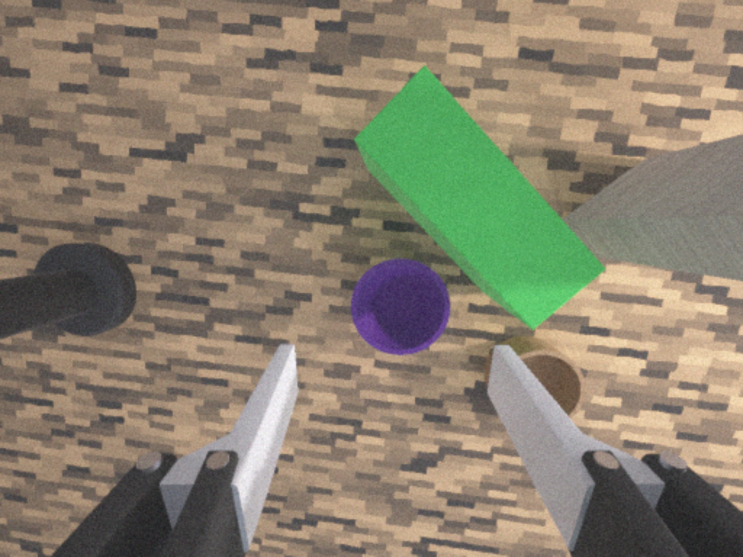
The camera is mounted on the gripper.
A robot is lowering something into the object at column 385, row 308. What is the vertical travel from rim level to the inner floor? Approx. 3.2 centimeters
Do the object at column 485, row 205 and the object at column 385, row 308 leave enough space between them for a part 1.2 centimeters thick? Yes
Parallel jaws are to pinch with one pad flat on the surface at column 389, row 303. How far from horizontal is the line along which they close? Approx. 90°
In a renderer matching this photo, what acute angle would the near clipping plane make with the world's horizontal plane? Approx. 10°
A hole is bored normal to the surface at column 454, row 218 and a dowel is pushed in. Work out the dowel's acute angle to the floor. Approx. 90°
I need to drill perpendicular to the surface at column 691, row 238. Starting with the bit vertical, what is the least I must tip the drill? Approx. 90°
